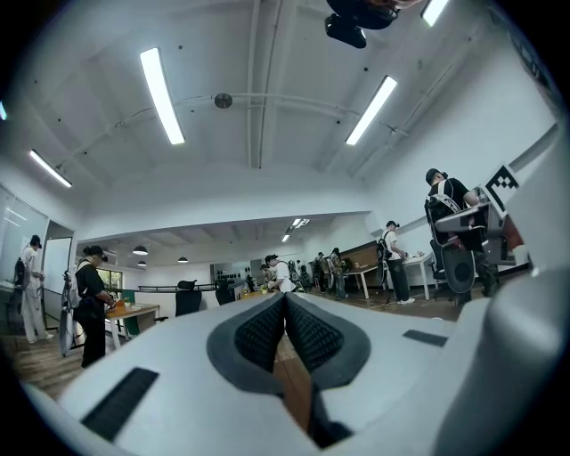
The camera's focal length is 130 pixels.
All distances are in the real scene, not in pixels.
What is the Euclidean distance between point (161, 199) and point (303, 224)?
4.54 meters
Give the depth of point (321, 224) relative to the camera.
5.69 meters
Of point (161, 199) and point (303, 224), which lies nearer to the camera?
Point (161, 199)
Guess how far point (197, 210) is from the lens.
2.29 meters
